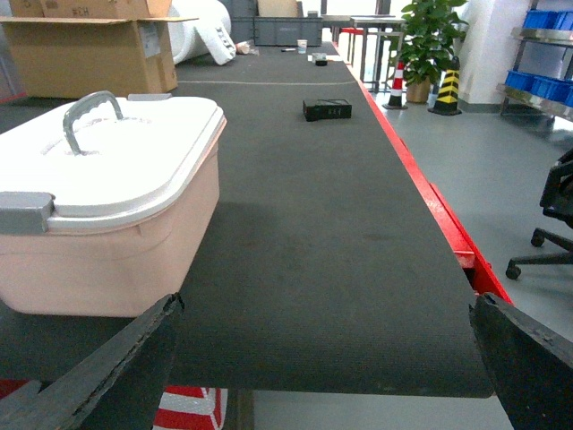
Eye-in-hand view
distance camera the spot at pixel [460, 272]
A rough figure will do. -> 0.46 meters
From where the camera is, is the spot at pixel [139, 55] the more distant one compared to the spot at pixel [382, 125]? -> yes
So how far away from us is the spot at pixel [271, 102] in this picture? A rough figure will do. -> 1.24 meters
In this picture, how far from the camera is the spot at pixel [78, 166]? A rough figure will do. -> 0.33 meters
What's the depth of the spot at pixel [46, 348] in this frame? A rough figure will do. -> 0.37 meters
Let me know the depth of the spot at pixel [354, 77]. A rough figure will do. -> 1.68 meters
